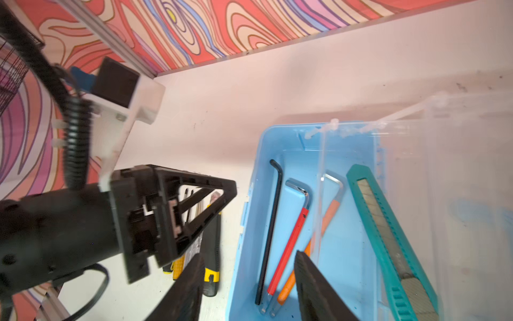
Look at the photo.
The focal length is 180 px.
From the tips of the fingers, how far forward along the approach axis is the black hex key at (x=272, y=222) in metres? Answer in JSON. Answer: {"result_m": 0.161}
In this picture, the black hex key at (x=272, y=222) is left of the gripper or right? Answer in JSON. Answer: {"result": "right"}
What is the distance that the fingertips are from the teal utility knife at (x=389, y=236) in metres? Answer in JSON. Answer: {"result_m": 0.154}
